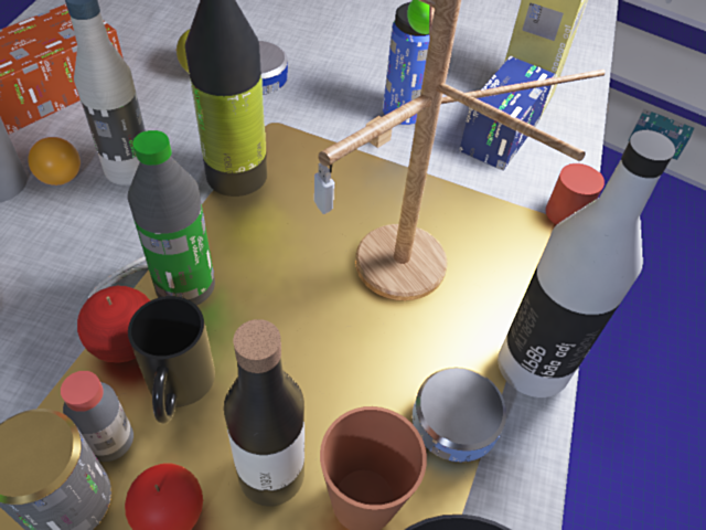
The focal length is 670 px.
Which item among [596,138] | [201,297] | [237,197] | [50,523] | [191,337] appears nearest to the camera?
[50,523]

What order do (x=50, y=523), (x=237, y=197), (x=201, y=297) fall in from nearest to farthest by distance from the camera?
(x=50, y=523) → (x=201, y=297) → (x=237, y=197)

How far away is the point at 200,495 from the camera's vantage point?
0.559m

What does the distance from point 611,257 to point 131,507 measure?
42.4 cm

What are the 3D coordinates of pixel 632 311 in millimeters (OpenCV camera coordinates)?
(768, 129, 1849)

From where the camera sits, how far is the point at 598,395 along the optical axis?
168.4 cm

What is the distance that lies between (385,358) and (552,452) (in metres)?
0.183

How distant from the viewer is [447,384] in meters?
0.637

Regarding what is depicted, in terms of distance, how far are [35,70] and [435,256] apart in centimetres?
54.4

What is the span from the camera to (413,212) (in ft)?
2.243

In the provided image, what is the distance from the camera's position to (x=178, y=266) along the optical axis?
2.161 ft

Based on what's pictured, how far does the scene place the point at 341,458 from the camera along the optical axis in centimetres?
58.0

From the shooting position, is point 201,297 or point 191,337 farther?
point 201,297

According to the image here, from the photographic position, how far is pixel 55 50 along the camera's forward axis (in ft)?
2.788

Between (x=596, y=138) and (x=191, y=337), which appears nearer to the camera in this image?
(x=191, y=337)

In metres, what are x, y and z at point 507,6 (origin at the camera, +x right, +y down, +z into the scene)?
(0.256, -0.428, 1.115)

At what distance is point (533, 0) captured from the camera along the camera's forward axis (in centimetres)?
82.3

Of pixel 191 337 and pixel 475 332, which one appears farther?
pixel 475 332

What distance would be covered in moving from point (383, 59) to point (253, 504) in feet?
2.215

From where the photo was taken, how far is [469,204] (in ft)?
2.726

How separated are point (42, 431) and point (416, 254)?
1.374ft

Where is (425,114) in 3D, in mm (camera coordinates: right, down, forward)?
(63, -131, 585)

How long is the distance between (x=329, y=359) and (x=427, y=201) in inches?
9.99
